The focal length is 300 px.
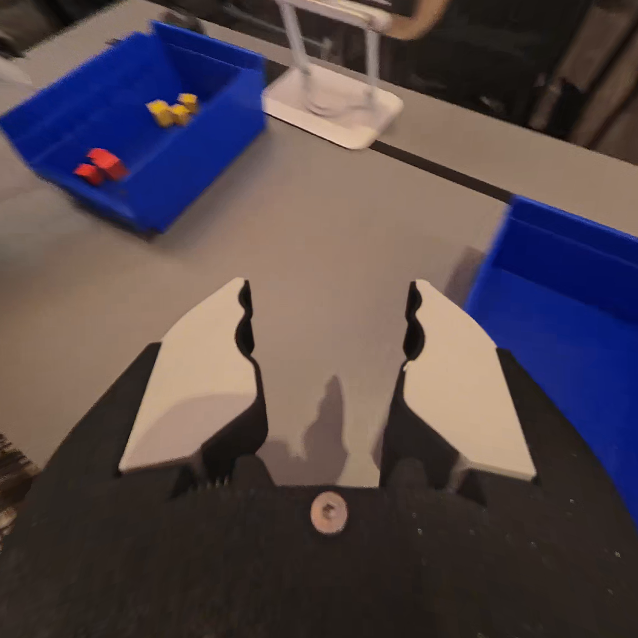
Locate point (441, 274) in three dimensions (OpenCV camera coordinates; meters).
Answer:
(0.161, -0.059, 0.384)

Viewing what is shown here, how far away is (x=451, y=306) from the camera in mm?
106

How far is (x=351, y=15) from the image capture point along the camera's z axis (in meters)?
0.35

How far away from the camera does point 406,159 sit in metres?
0.47

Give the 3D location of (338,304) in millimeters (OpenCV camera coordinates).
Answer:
(25, -19, 375)

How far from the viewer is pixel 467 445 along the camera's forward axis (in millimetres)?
64

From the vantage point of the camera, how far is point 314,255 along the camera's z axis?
40.4 centimetres

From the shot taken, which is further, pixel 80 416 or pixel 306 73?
pixel 306 73

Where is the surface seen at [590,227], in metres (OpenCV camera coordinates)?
(0.270, -0.091, 0.284)

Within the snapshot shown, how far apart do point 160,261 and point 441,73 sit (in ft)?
4.15

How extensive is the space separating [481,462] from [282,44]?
2.64 m

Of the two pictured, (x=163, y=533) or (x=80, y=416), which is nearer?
(x=163, y=533)

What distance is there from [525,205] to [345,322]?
0.23 m

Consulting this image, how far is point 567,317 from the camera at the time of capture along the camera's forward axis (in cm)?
35.2

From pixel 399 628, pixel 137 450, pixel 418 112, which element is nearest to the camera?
pixel 399 628

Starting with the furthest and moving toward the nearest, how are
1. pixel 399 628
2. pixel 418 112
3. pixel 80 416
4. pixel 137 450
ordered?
pixel 418 112
pixel 80 416
pixel 137 450
pixel 399 628

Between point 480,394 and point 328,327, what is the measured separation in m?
0.29

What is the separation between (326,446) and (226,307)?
9.85 inches

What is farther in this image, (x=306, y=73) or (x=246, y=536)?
(x=306, y=73)

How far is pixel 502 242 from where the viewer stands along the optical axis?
0.35m

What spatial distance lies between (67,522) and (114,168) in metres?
0.54

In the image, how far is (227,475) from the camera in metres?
0.07

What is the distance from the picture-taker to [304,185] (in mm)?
453
